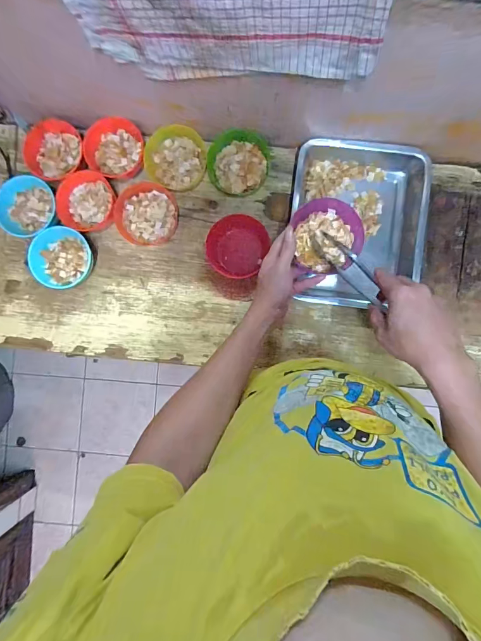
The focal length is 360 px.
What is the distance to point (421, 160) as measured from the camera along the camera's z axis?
630 mm

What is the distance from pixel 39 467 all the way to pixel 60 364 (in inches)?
17.00

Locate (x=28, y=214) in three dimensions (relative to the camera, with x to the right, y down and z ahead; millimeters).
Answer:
(-399, -200, 701)

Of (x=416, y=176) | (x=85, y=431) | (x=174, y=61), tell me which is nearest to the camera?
(x=174, y=61)

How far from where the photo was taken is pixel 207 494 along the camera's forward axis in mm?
269

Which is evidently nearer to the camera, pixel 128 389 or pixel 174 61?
pixel 174 61

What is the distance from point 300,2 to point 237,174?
30.9 centimetres

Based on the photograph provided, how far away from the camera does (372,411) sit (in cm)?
34.7

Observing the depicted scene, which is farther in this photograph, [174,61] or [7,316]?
[7,316]

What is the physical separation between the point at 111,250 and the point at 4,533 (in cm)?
128.9

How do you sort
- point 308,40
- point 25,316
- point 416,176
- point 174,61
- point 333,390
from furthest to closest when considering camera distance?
point 25,316, point 416,176, point 174,61, point 308,40, point 333,390

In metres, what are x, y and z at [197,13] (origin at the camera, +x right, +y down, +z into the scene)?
(-0.048, -0.350, 0.411)

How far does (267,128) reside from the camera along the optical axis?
0.627 m

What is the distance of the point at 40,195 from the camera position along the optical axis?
69.7 cm

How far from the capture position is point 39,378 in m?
1.489

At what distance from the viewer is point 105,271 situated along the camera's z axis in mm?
721

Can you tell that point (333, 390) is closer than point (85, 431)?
Yes

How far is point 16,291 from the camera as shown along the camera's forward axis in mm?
731

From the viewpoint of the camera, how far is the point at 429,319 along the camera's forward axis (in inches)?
14.94

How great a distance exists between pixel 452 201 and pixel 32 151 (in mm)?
806

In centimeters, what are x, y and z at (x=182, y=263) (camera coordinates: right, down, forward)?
(-11.1, -11.2, 70.7)

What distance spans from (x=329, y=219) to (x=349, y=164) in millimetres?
213

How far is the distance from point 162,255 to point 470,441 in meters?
0.586
